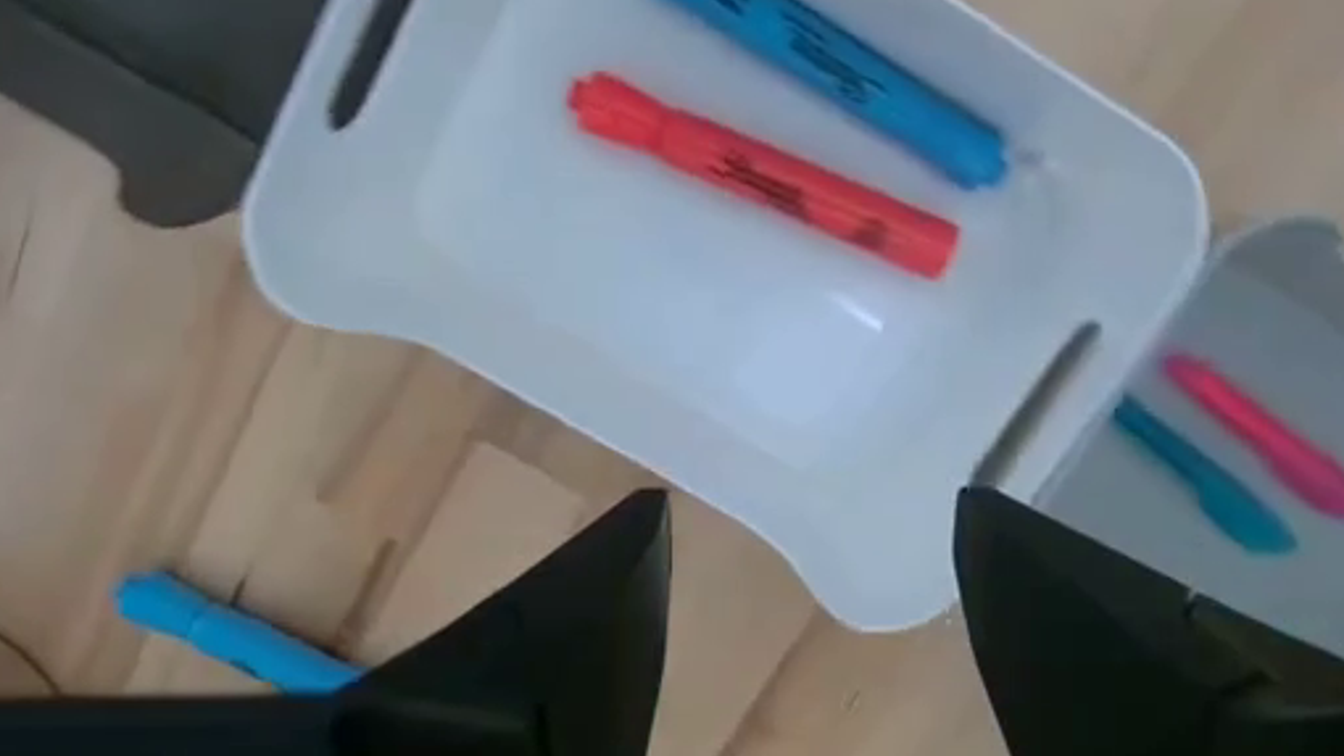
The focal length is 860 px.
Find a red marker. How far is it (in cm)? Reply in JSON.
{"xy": [762, 175], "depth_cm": 24.8}
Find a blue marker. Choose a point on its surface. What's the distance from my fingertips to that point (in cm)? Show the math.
Where the fingertips would meet: at (821, 533), depth: about 11.0 cm
Blue marker: at (820, 54), depth: about 23.9 cm
Ahead = object depth - fingertip depth = 23.9 - 11.0 = 12.9 cm
Right of the fingertips: about 1.2 cm
Down from the fingertips: about -11.2 cm
Total distance = sqrt(ahead^2 + right^2 + down^2) = sqrt(12.9^2 + 1.2^2 + (-11.2)^2) = 17.1 cm
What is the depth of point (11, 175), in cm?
26.9
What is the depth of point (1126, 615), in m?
0.070
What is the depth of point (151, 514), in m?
0.299
